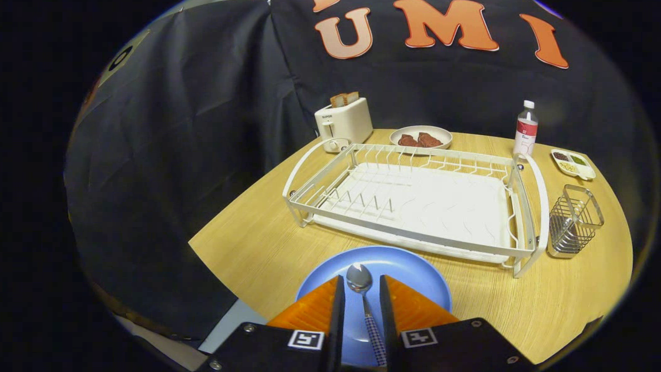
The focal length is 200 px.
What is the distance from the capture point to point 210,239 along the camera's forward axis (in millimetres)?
446

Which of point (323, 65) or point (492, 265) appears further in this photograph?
point (323, 65)

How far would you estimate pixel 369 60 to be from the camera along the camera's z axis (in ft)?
2.331

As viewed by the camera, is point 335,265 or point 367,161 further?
point 367,161

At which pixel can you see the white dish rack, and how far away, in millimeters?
[418, 206], 363 millimeters

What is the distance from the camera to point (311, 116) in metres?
1.025

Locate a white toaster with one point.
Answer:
[344,122]

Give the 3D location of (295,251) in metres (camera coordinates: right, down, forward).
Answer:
(-0.065, 0.134, 0.349)

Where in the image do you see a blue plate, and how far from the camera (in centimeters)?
(418, 274), 23.9 centimeters

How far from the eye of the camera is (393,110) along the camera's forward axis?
2.686 ft

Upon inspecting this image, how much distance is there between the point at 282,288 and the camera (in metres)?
0.283

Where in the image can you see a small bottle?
[526,128]

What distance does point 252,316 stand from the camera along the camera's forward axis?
858 mm

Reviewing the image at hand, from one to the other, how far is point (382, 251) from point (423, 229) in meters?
0.090

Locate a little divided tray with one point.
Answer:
(572, 164)

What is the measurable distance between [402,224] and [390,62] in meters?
0.751

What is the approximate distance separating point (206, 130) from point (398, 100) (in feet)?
2.729

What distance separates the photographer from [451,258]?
24.5 centimetres

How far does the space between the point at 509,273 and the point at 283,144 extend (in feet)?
3.335

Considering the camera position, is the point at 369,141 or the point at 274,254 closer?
the point at 274,254

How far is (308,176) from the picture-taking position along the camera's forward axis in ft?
1.938

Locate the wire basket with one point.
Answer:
[574,219]

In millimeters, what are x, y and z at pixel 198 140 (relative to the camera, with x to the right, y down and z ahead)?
(-565, -225, 718)
